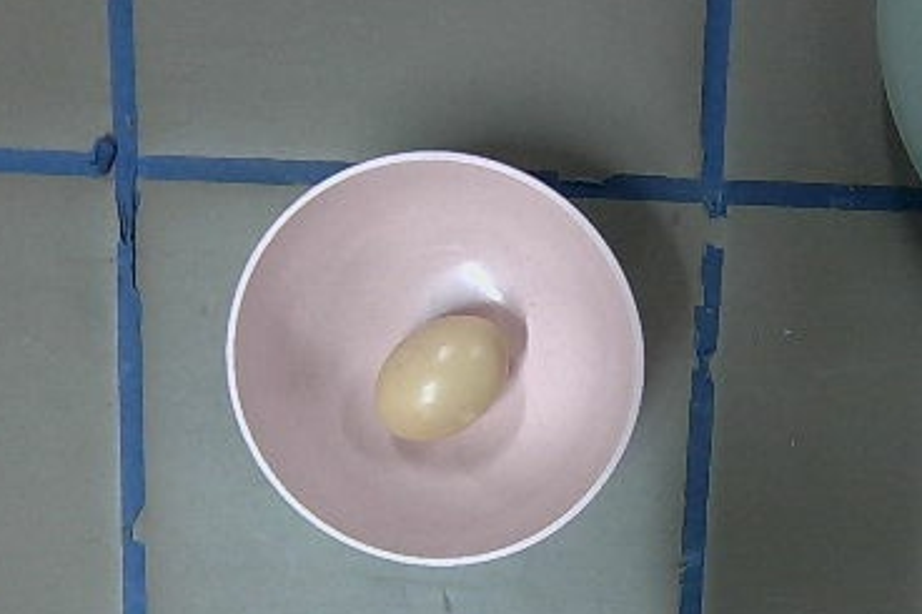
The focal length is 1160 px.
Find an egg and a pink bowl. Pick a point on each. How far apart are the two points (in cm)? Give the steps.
Egg: pixel (442, 374), depth ≈ 44.6 cm
Pink bowl: pixel (402, 241), depth ≈ 46.0 cm
Gap in the image plane ≈ 5.6 cm
Depth gap = 46.0 − 44.6 = 1.4 cm
Distance = √(gap in the image plane² + depth gap²) = √(5.6² + 1.4²) = 5.8 cm
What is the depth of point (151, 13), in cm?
46.2
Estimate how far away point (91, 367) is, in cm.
48.6
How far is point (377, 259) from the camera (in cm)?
46.2
